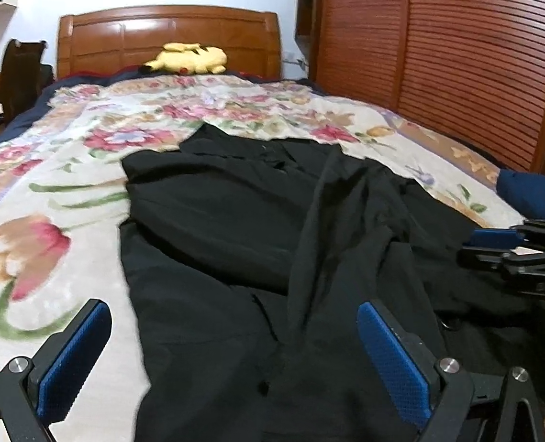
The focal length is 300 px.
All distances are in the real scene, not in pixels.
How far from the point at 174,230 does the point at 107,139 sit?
41.8 centimetres

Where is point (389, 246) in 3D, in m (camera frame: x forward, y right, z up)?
(0.247, 0.104, -0.022)

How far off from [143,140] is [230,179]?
1.046 ft

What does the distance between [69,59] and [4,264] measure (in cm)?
160.0

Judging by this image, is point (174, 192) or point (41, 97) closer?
point (174, 192)

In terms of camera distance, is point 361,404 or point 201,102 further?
point 201,102

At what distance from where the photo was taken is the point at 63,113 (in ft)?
2.591

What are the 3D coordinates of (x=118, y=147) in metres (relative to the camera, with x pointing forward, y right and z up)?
(0.494, -0.287, 0.141)

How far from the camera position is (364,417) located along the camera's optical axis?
13.4cm

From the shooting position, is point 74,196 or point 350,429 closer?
point 350,429

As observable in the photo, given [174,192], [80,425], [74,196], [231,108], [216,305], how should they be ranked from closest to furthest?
1. [80,425]
2. [216,305]
3. [174,192]
4. [74,196]
5. [231,108]

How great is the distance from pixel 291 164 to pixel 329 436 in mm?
397

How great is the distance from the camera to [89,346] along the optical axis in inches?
3.11

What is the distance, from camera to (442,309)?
207 millimetres

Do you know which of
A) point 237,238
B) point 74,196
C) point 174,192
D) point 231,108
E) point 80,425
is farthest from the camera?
point 231,108

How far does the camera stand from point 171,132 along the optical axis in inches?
24.47

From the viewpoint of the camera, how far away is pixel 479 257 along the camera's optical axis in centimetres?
19.4

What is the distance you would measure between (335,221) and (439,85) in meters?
0.896

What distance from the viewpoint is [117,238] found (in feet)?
0.900

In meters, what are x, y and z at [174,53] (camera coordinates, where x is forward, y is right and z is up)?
(1.305, -0.484, 0.883)

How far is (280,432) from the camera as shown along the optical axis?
126 millimetres

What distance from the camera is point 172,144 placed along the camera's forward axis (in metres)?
0.542

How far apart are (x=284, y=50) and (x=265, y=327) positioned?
1.960m
